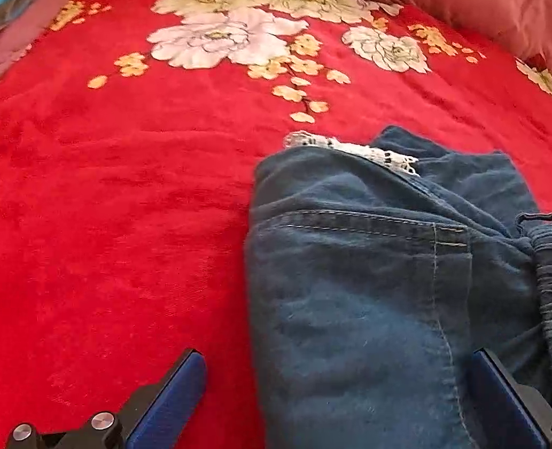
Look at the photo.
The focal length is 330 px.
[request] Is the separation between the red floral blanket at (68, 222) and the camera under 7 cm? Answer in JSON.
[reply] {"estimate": false}
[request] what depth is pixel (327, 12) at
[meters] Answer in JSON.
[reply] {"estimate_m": 0.368}
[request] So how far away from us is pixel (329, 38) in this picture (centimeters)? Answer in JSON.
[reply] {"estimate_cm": 31.1}
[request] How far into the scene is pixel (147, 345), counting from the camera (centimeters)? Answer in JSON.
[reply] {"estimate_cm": 11.7}
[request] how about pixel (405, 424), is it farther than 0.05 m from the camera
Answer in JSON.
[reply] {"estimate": true}
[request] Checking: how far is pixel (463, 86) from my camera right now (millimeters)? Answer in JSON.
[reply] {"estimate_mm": 306}
